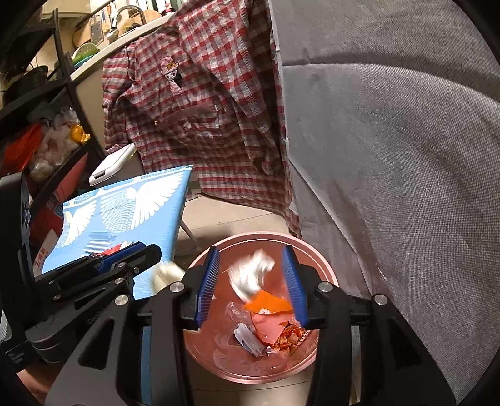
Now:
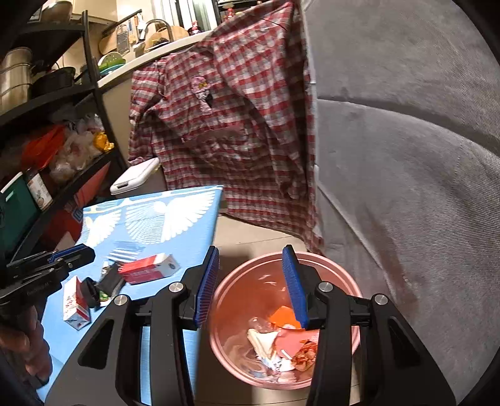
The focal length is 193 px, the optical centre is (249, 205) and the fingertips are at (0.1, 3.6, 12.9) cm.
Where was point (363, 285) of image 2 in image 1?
[338, 270]
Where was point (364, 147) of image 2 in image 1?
[328, 111]
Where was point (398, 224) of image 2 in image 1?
[369, 203]
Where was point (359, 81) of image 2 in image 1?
[318, 38]
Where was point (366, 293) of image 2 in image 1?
[341, 280]
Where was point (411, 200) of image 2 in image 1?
[383, 172]
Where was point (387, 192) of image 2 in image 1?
[355, 163]
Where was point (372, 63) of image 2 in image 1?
[331, 15]
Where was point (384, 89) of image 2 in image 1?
[343, 39]
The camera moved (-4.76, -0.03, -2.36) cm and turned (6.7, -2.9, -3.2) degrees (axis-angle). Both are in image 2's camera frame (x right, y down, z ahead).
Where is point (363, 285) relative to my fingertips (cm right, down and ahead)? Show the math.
Same point in image 1: (338, 270)
Lens distortion: too large to triangulate
Depth by eye ≈ 24.6 cm
Right of the camera ≈ 17.9 cm
Down from the camera ≈ 12.7 cm
Offset = (right, down, depth) - fingertips = (17.9, 12.7, 24.6) - (0.1, 3.6, 12.9) = (17.8, 9.1, 11.7) cm
Between the fingers? no
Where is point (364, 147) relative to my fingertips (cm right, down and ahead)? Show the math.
Same point in image 1: (328, 111)
Lens distortion: too large to triangulate
Depth by eye ≈ 20.4 cm
Right of the camera ≈ 14.5 cm
Down from the camera ≈ -7.2 cm
Offset = (right, down, depth) - fingertips = (14.5, -7.2, 20.4) - (0.1, 3.6, 12.9) = (14.4, -10.8, 7.5) cm
Between the fingers? no
